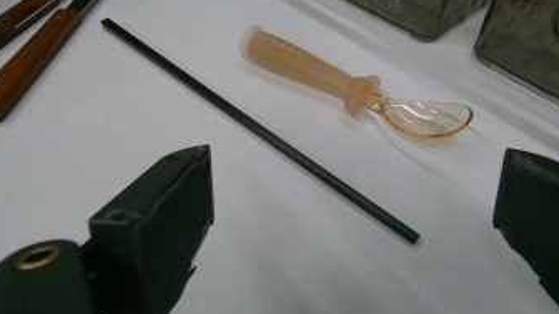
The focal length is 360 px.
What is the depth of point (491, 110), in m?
0.184
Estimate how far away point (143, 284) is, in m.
0.062
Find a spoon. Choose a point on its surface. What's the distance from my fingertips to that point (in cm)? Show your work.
Where the fingertips would meet: pixel (345, 159), depth ≈ 11.2 cm
Spoon: pixel (425, 118), depth ≈ 18.1 cm
Ahead = object depth - fingertip depth = 18.1 - 11.2 = 6.9 cm
Right of the fingertips ≈ 4.5 cm
Down from the fingertips ≈ -1.6 cm
Straight-line distance = sqrt(ahead^2 + right^2 + down^2) = sqrt(6.9^2 + 4.5^2 + (-1.6)^2) = 8.4 cm
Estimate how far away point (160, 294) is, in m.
0.067
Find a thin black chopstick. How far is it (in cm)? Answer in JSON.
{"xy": [182, 75], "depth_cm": 20.5}
